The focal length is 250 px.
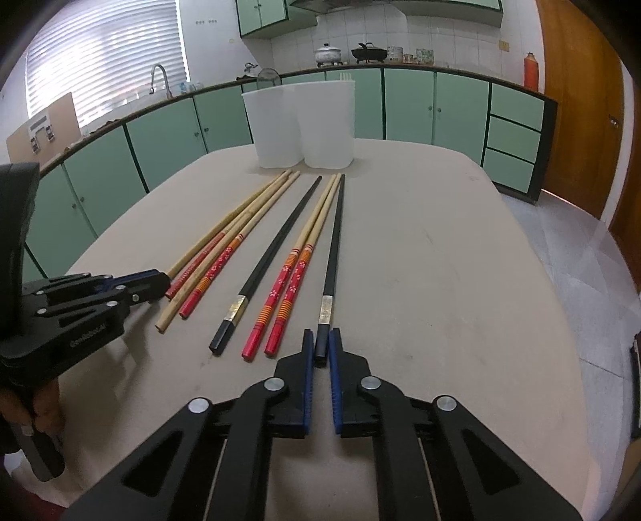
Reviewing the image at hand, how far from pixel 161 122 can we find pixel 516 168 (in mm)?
2196

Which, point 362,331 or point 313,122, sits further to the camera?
point 313,122

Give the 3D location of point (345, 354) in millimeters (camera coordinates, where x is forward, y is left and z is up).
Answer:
(96, -10, -33)

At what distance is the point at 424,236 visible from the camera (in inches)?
7.04

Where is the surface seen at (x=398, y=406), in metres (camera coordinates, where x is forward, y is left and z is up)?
(0.062, -0.023, -0.039)

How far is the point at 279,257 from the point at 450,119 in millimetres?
1619

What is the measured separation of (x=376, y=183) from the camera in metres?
0.258

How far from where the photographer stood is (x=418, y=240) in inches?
6.90

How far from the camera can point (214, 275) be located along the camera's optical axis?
168 millimetres

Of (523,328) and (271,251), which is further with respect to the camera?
(271,251)

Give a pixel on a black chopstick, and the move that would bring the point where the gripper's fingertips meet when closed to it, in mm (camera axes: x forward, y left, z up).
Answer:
(333,249), offset (44, -8, 53)

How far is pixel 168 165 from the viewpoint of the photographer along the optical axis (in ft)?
3.934

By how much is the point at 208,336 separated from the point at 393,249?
135mm

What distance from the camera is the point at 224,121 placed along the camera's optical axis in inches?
54.51

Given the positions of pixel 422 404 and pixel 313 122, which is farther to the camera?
pixel 313 122

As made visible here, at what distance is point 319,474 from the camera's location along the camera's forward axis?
0.244 ft

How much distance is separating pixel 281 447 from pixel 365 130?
6.256ft

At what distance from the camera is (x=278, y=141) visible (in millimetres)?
295
